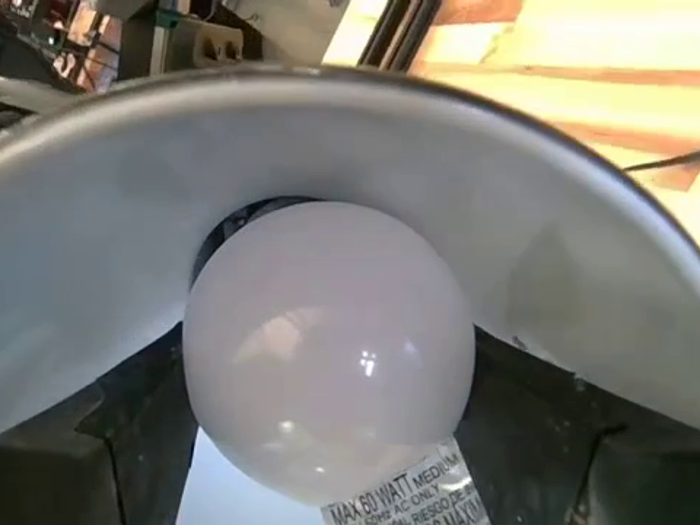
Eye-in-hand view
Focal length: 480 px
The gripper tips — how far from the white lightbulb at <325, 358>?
roughly 0.036 m
